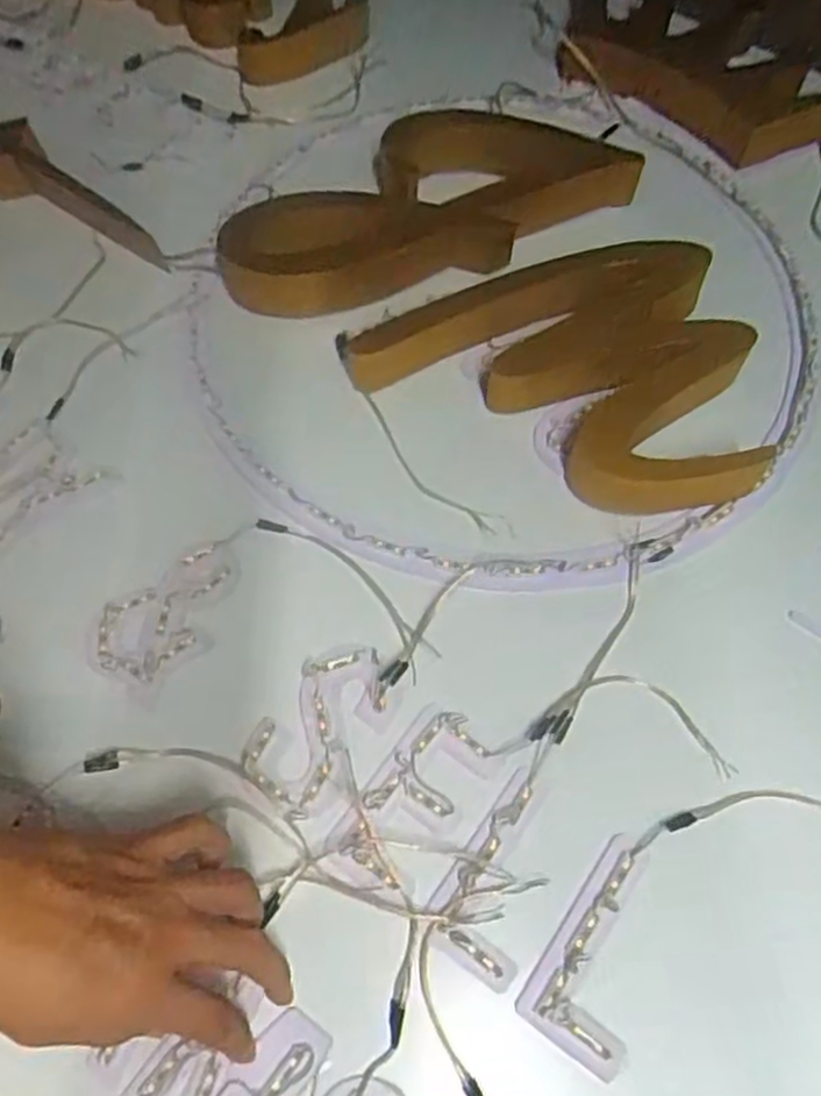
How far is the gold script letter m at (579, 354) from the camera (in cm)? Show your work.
Edges: (364, 393), (754, 330)
Physical size ≈ 28.2 cm
Size in pixels = √((754 - 364)² + (393 - 330)²) = 395 px
Focal length ≈ 830 px
Distance = focal length × physical size / size in pixels = 830 × 28.2 / 395 = 59.3 cm
